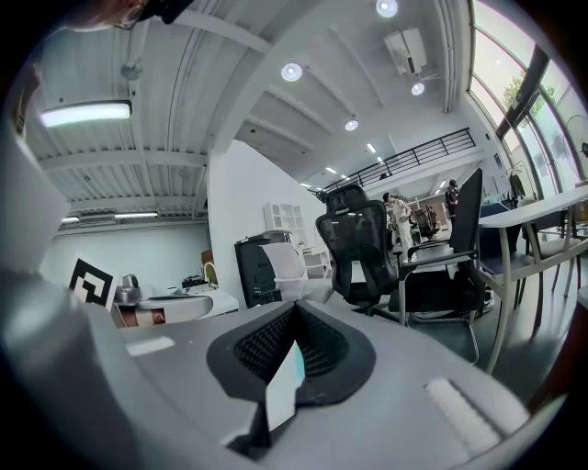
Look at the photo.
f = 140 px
(1) How far away from the viewer does the point at (x=211, y=259) sit?
a) 458 centimeters
b) 216 centimeters
c) 974 centimeters
d) 2067 centimeters
Solution: b
(2) Measure the point at (x=313, y=119) to the point at (x=270, y=279), straight line.
a) 979 centimeters
b) 1667 centimeters
c) 575 centimeters
Solution: c
(3) If I'm looking through this camera, how far away is the point at (x=358, y=150)?
a) 340 centimeters
b) 539 centimeters
Solution: b
(4) How much farther into the scene does the point at (x=313, y=119) lie than the point at (x=412, y=323)?
a) 363 centimeters
b) 186 centimeters
Solution: a
(5) Along the viewing direction, how far away is the point at (x=308, y=215)?
a) 137 centimeters
b) 196 centimeters
c) 399 centimeters
d) 280 centimeters
Solution: c
(6) Q: distance between the point at (x=308, y=215) and the point at (x=412, y=323)?
a) 176 centimeters
b) 350 centimeters
Solution: b
(7) what is distance of the point at (x=198, y=186) to the camera
a) 463 centimeters
b) 241 centimeters
Solution: b
(8) Give me the range from the camera to the point at (x=270, y=279).
a) 232 centimeters
b) 137 centimeters
Solution: b
